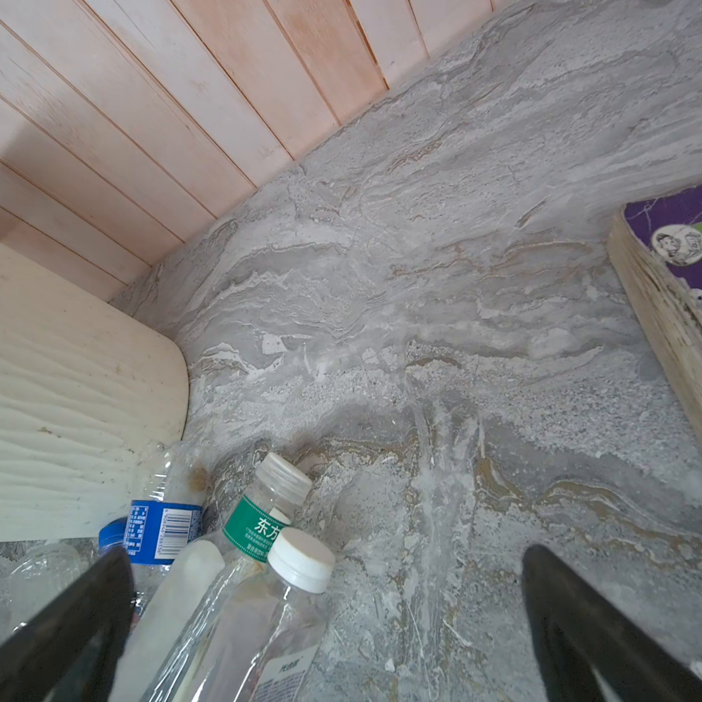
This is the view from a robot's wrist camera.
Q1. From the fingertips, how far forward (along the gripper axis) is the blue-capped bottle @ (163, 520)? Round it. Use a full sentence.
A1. For the fingertips to be even with the blue-capped bottle @ (163, 520), the arm must advance 16cm.

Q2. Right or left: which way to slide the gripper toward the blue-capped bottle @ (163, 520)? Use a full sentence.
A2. Aligning the TCP with the blue-capped bottle @ (163, 520) requires a shift to the left.

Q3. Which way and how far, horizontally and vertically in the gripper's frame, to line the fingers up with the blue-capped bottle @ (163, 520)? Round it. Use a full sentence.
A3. The alignment correction needed for the blue-capped bottle @ (163, 520) in the tool frame is 12cm to the left and 16cm down.

